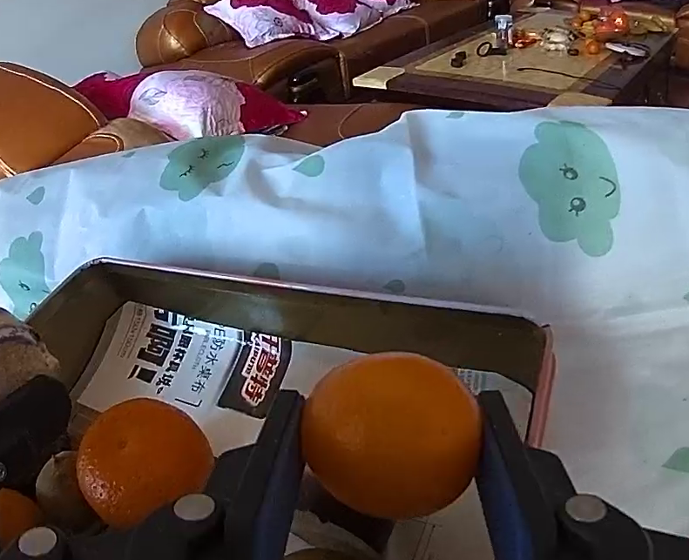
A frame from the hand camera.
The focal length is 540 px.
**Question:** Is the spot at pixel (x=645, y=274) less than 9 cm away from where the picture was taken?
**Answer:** Nope

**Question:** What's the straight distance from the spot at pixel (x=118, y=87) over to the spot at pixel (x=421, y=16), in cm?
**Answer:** 187 cm

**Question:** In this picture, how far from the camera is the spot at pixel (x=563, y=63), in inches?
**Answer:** 58 in

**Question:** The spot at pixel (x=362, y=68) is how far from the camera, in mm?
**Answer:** 2230 mm

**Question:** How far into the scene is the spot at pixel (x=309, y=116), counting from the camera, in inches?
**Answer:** 61 in

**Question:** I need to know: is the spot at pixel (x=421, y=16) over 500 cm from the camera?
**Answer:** Nope

